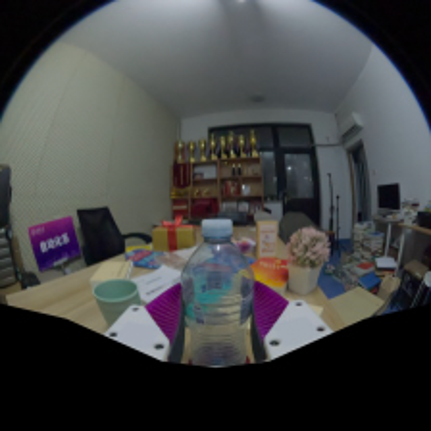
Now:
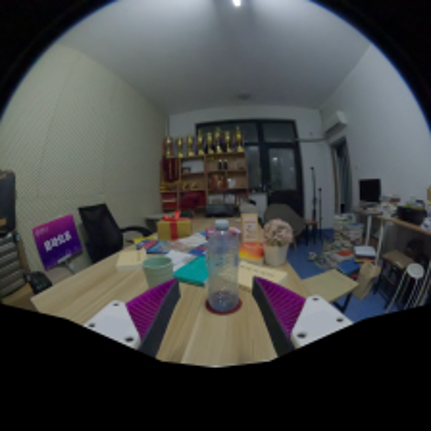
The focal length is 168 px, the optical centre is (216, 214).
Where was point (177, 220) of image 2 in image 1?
[178, 227]
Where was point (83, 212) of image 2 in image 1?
[82, 215]
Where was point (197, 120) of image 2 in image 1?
[210, 124]
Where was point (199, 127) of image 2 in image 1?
[212, 132]
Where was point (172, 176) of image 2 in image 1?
[183, 181]
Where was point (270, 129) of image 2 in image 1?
[285, 134]
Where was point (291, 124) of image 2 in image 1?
[307, 128]
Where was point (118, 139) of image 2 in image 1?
[125, 140]
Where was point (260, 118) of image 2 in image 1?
[275, 122]
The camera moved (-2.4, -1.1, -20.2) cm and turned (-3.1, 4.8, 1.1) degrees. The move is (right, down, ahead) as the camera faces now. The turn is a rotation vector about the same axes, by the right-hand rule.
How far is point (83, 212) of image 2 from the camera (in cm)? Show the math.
In image 1: (82, 215)
Lens distortion: too large to triangulate
Estimated depth ≈ 130.7 cm
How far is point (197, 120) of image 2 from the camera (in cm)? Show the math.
In image 1: (210, 124)
Lens distortion: too large to triangulate
Estimated depth ≈ 359.5 cm
